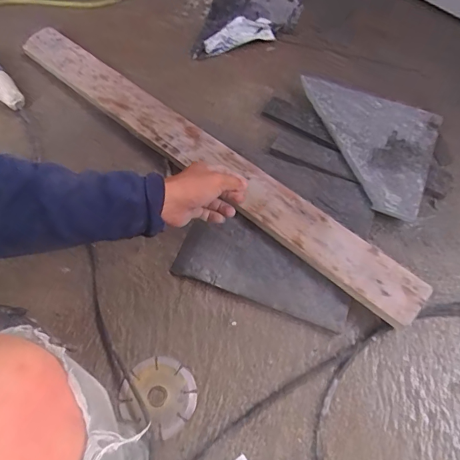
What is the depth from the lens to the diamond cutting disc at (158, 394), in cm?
58.0
